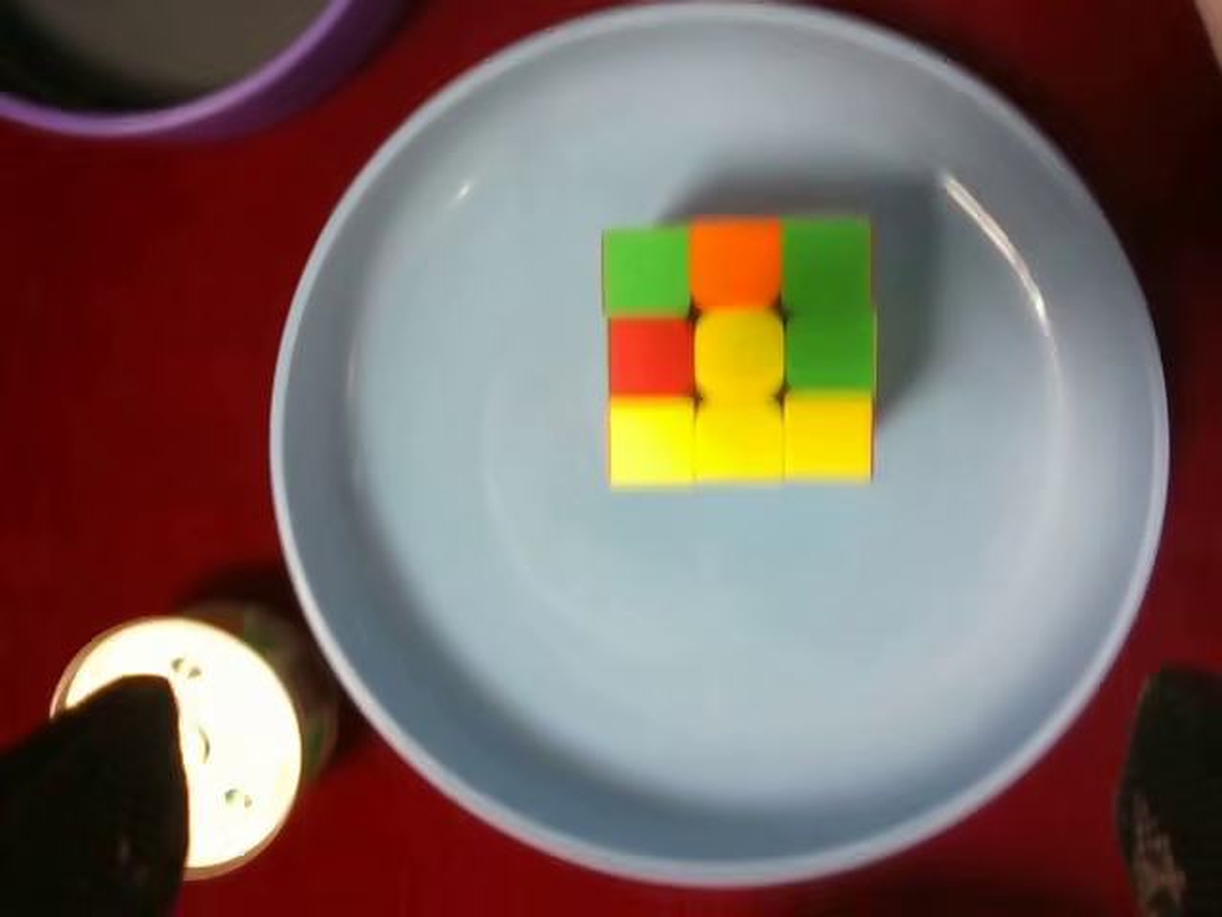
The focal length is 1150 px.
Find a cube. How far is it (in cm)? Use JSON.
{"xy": [741, 350], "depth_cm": 24.8}
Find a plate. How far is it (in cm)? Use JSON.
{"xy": [554, 648], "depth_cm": 31.3}
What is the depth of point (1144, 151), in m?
0.29
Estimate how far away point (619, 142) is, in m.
0.30
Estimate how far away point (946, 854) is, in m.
0.32
